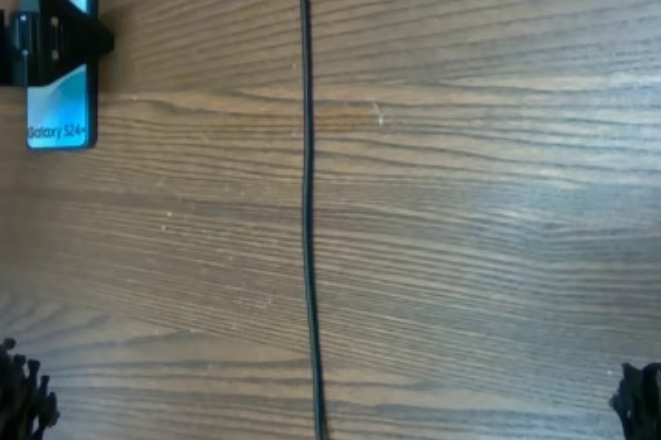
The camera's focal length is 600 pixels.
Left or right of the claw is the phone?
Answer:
left
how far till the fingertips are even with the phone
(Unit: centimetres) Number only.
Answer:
36.2
